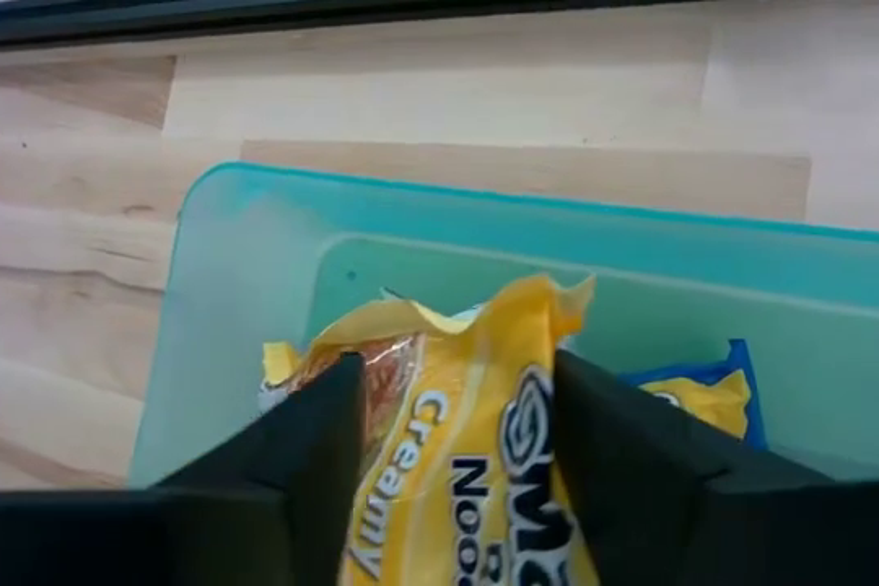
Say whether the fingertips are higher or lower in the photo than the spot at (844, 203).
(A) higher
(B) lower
B

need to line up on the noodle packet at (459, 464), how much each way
left by 0.2 cm, down by 1.0 cm

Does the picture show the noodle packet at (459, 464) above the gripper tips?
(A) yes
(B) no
B

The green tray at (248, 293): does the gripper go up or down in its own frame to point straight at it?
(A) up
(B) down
B

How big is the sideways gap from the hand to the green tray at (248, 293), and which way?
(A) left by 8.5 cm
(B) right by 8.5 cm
A

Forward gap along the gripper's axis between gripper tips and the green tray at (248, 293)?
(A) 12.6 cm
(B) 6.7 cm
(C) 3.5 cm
A

